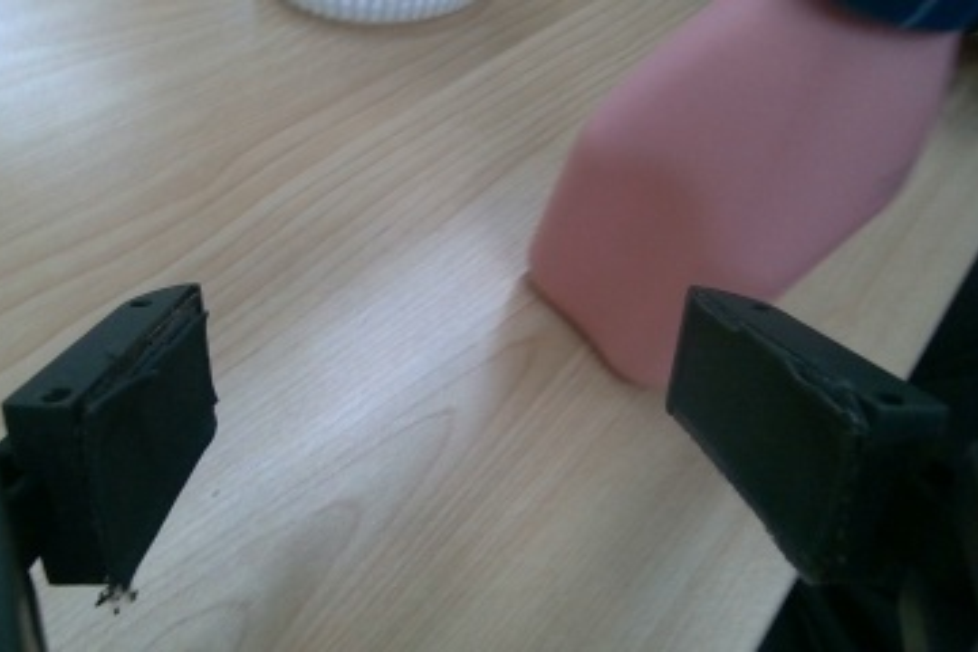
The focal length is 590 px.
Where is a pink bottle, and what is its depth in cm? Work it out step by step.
Location: (745, 150)
Edges: (650, 59), (830, 252)
Span in the image = sqrt((830 - 650)^2 + (252 - 59)^2) = 264 px
True span ≈ 6.2 cm
Depth = focal length * true span / span in the image = 590 * 6.2 / 264 = 13.9 cm
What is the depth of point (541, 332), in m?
0.198
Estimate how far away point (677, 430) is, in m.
0.185
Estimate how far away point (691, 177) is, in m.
0.137
